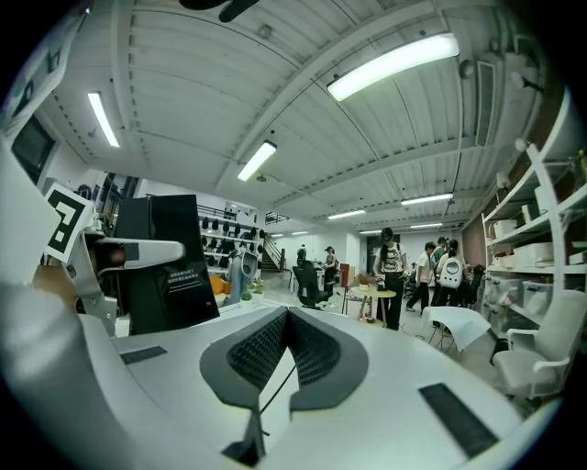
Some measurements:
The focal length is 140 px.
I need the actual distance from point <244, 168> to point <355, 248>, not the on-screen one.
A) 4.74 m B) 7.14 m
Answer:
A
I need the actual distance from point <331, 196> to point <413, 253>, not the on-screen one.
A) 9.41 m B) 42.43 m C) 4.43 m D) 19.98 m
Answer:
C
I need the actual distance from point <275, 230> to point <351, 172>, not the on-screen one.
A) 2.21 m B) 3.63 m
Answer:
B
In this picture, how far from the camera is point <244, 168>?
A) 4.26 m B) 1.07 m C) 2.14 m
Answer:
C
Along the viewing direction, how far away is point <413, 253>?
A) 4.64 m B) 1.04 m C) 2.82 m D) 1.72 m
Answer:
A
